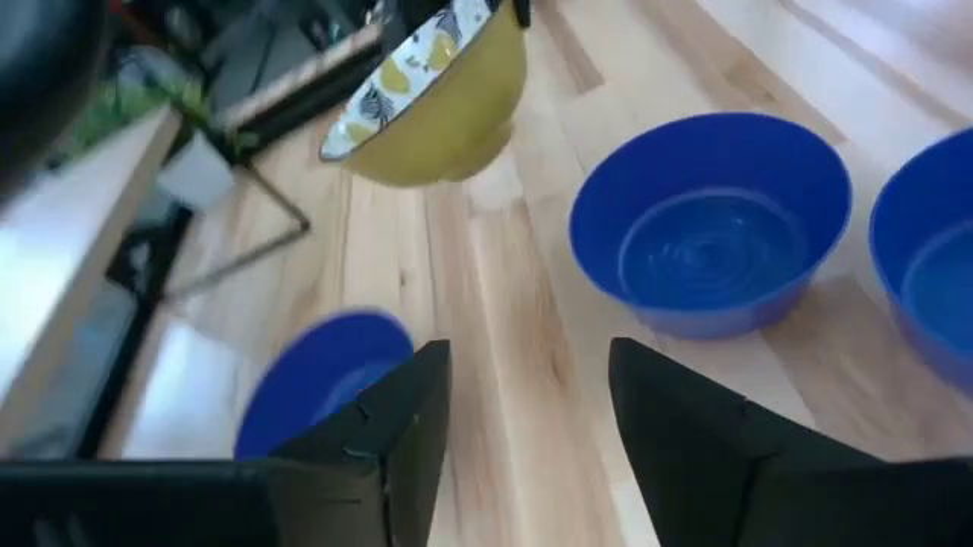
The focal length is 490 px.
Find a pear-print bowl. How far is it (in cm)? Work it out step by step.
Pixel: (420, 129)
Opposite edges: (370, 177), (519, 28)
Span in the image = √((519 − 370)² + (177 − 28)²) = 211 px
Actual span ≈ 9.6 cm
Depth = focal length × actual span ÷ span in the image = 490 × 9.6 ÷ 211 = 22.3 cm
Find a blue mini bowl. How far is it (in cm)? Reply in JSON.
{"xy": [920, 234], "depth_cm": 20.8}
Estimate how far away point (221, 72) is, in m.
3.950
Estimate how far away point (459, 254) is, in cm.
35.4
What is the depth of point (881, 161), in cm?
25.1
